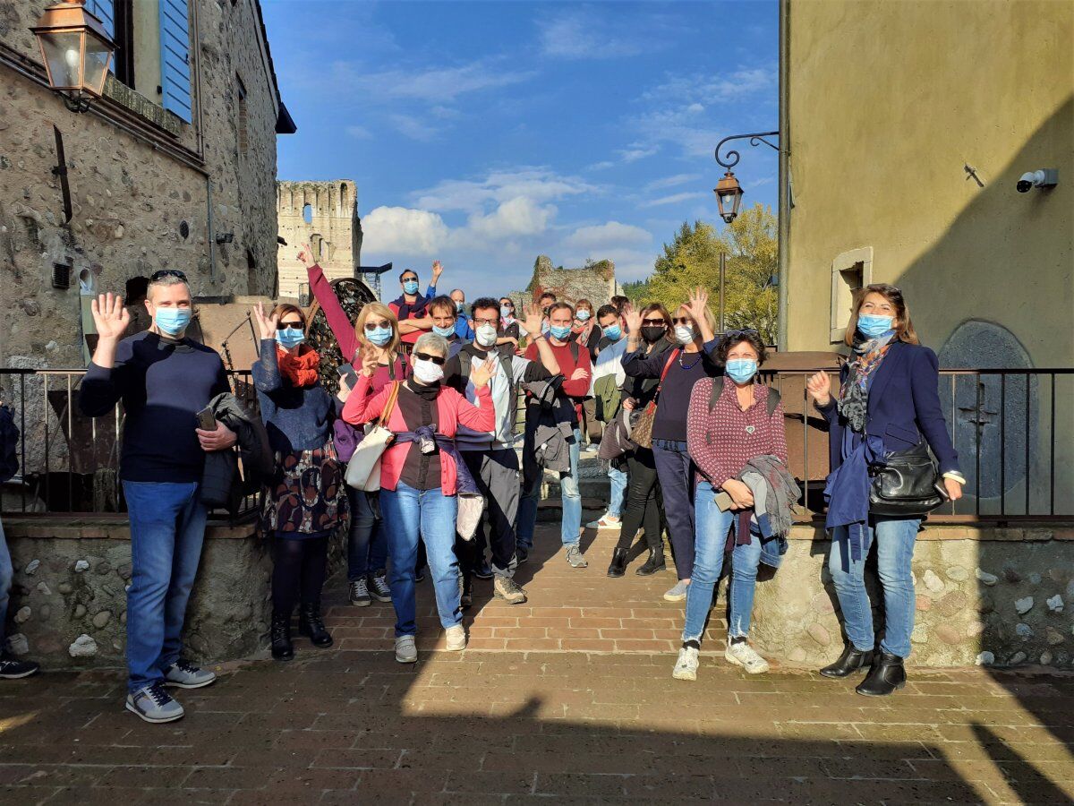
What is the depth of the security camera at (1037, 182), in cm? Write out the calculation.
Edges: (1016, 184), (1058, 177)
Actual size ~ 32.8 cm
Apparent size = sqrt((1058 - 1016)**2 + (184 - 177)**2) = 43 px
Focal length ~ 740 px
Distance = focal length * actual size / apparent size = 740 * 32.8 / 43 = 564.5 cm
